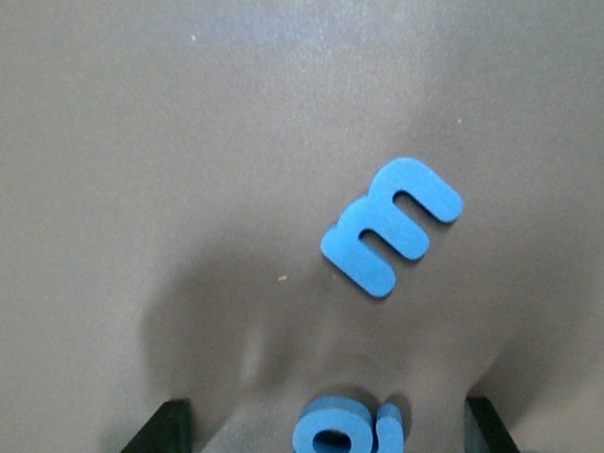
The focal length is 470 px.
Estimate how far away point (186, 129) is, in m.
0.132
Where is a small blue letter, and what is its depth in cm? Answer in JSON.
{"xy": [373, 214], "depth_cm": 12.8}
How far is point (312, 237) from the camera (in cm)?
13.7
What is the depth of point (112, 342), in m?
0.144
